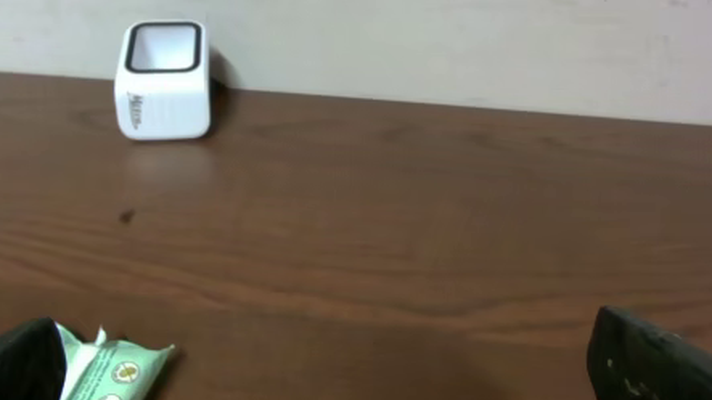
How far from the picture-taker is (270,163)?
47.7cm

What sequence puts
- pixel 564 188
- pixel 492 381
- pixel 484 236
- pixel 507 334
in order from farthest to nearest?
pixel 564 188 > pixel 484 236 > pixel 507 334 > pixel 492 381

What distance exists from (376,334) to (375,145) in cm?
24.2

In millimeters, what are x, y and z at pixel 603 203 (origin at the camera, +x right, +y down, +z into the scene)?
(210, 2, 460)

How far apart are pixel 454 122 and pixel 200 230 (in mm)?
311

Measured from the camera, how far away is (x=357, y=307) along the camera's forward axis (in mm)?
337

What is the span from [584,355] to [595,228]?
140 mm

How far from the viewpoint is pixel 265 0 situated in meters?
0.56

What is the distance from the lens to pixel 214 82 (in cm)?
61.8

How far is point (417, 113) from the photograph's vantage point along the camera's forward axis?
590mm

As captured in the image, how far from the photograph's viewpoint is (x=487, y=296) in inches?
13.96

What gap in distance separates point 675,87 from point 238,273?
0.52 metres

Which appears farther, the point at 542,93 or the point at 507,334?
the point at 542,93

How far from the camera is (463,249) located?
39.3 cm

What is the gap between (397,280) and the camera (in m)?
0.36

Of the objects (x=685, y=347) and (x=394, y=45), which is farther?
(x=394, y=45)

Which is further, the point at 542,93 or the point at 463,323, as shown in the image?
the point at 542,93

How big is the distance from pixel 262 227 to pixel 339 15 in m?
0.28

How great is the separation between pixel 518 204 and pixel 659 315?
0.436 ft

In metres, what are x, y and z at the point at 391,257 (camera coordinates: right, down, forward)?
(0.024, 0.041, 0.378)

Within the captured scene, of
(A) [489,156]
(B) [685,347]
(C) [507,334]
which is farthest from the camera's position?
(A) [489,156]

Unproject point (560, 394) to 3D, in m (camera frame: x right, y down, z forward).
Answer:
(0.109, 0.104, 0.295)

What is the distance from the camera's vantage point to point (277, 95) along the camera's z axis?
606 millimetres
